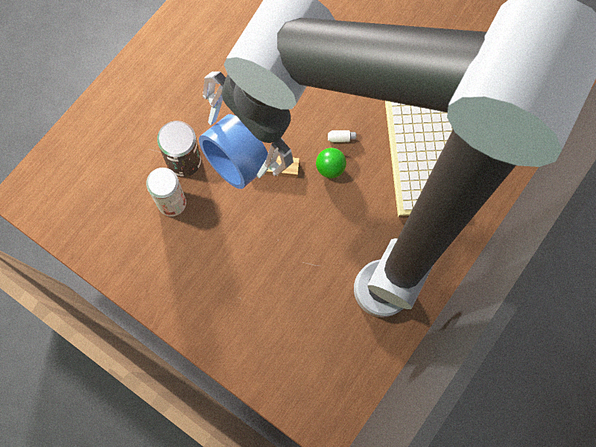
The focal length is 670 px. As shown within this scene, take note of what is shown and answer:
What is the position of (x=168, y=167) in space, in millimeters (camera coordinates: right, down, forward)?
(-237, -103, 1233)

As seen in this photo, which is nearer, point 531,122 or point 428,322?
point 531,122

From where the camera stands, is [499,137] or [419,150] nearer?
[499,137]

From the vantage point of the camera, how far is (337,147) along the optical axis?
1.294 m

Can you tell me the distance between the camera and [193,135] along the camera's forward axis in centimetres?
115.5

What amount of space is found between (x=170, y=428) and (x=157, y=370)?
495 millimetres

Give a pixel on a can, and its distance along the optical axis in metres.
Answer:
[179,148], 1.148 metres

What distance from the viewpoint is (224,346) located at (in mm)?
1194

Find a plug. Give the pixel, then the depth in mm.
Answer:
(341, 135), 1277 mm

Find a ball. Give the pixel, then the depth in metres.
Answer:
[331, 162], 1.228 metres

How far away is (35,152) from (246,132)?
22.28 inches

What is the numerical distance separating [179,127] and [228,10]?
33.2 cm

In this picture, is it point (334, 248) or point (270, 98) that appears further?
point (334, 248)

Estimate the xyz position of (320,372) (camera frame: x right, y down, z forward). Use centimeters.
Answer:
(4.0, 26.5, 119.3)

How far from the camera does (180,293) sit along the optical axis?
121.2cm

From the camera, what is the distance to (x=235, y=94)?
0.726 metres

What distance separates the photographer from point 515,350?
195.8 cm

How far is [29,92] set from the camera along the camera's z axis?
205.7cm

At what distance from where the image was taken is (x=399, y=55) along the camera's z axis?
0.490 meters

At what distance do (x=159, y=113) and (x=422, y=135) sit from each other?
1.658ft
